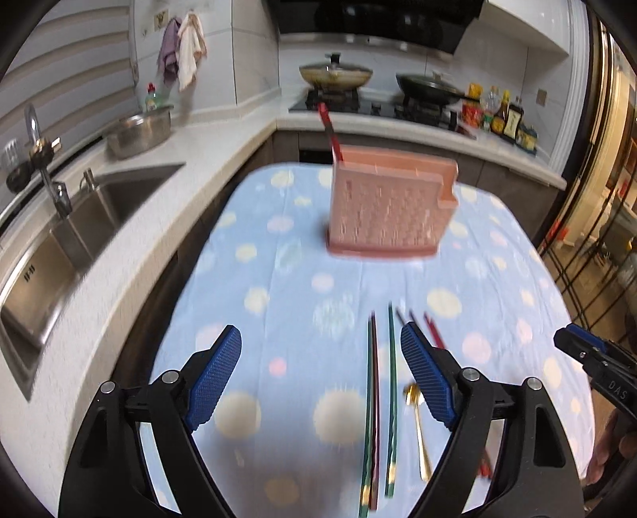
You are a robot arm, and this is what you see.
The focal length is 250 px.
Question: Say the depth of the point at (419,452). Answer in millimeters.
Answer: Approximately 178 mm

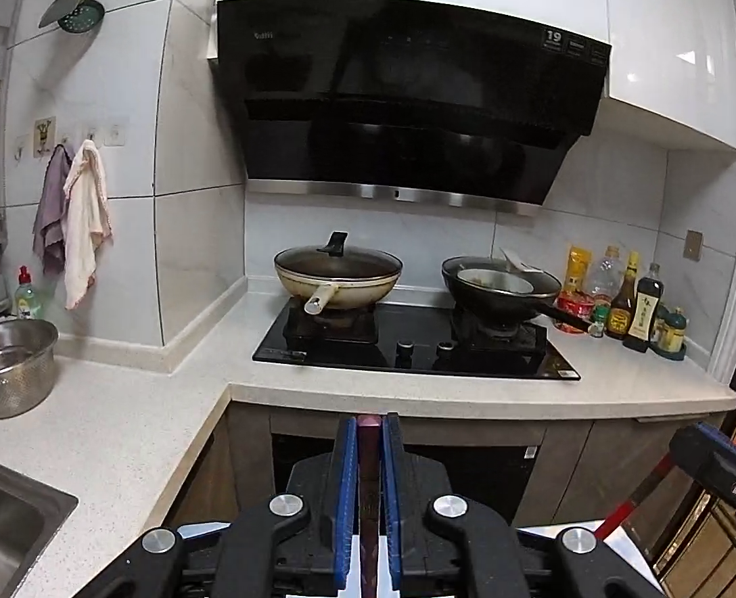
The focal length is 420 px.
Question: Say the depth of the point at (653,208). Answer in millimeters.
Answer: Approximately 1221 mm

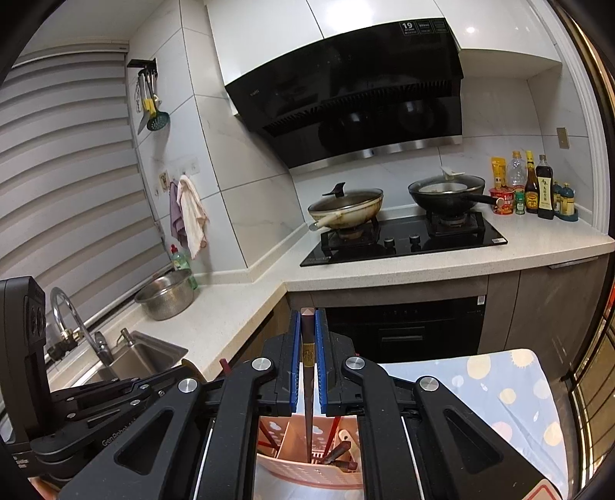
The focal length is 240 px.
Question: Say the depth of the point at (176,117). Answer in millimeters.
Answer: Approximately 699 mm

